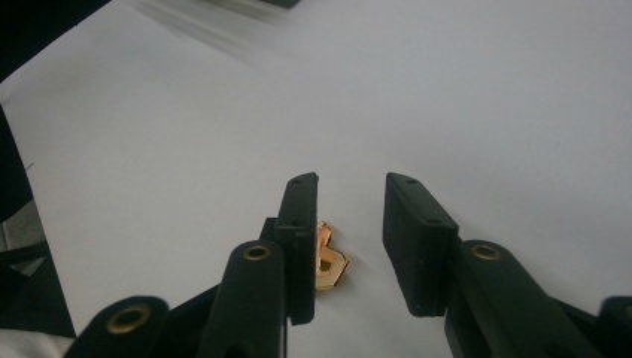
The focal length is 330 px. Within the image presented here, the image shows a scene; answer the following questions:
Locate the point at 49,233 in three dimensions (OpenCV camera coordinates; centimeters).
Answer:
(-19.6, 4.0, 23.7)

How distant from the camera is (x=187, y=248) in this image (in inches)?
7.51

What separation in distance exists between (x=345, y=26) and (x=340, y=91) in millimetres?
72

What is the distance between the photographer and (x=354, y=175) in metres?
0.180

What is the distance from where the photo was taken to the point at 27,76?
0.385m

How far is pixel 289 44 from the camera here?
0.859 feet

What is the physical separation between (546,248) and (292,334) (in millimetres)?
115

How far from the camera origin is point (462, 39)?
0.210m

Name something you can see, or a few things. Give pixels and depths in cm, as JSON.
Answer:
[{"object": "trinket", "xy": [328, 263], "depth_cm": 15.4}]

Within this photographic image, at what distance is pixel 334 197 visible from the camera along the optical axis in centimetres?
17.6

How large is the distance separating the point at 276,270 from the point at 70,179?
27.6 cm

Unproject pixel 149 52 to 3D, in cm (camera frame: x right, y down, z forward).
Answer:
(-16.9, -12.8, 32.8)

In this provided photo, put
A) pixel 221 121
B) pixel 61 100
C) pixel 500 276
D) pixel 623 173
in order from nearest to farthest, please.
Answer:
1. pixel 500 276
2. pixel 623 173
3. pixel 221 121
4. pixel 61 100

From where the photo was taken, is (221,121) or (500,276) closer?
(500,276)

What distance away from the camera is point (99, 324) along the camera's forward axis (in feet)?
0.174

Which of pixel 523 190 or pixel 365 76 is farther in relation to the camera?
pixel 365 76

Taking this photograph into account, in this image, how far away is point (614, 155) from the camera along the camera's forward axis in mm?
146

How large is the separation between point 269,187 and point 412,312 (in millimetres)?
127
